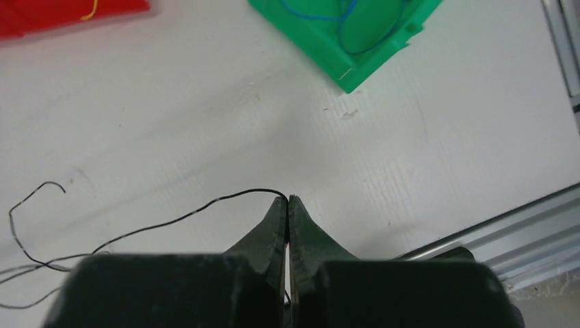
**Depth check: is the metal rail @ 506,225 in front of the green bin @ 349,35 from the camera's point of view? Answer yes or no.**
No.

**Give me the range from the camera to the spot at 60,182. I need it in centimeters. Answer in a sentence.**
Relative to the camera, the spot at 60,182 sits at a depth of 32.8 cm.

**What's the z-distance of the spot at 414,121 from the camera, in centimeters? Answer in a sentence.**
From the viewpoint of this photo, the spot at 414,121 is 30.3 cm away.

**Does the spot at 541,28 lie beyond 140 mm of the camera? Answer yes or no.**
Yes.

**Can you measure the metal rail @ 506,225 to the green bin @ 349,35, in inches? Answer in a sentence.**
From the metal rail @ 506,225 to the green bin @ 349,35 it is 10.6 in.

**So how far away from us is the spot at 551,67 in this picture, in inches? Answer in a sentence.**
From the viewpoint of this photo, the spot at 551,67 is 11.4 in away.

